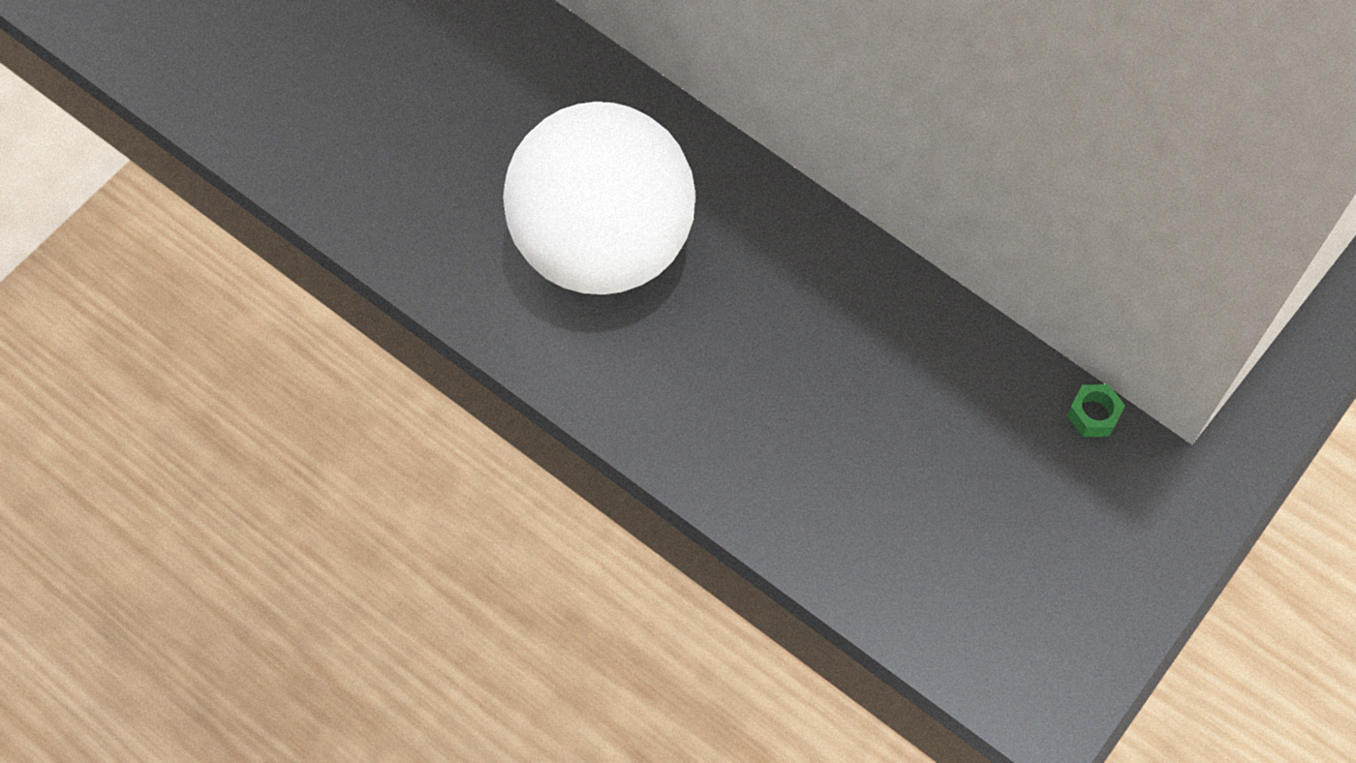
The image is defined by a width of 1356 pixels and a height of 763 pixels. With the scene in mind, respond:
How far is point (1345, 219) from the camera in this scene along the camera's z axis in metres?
0.30

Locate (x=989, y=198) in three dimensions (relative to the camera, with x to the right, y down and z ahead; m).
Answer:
(0.061, -0.036, 0.350)

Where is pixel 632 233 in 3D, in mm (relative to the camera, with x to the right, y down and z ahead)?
(-9, -29, 354)

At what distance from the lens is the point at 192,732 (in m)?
1.08

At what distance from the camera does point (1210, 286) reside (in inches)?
12.63

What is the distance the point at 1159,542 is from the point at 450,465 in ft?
2.71

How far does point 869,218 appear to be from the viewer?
15.36 inches

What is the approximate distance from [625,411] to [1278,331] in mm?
136

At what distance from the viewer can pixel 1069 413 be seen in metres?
0.37

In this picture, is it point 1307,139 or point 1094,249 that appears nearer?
point 1307,139

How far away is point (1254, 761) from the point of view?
1.06m

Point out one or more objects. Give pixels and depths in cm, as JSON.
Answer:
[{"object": "nut", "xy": [1104, 399], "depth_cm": 36.9}]

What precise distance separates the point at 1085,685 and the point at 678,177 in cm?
12.9

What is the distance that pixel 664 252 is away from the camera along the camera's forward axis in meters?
0.36

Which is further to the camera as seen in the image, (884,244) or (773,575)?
(884,244)

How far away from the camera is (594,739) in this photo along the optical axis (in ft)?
3.52

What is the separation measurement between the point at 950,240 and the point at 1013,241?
0.065ft

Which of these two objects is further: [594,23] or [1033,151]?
[594,23]
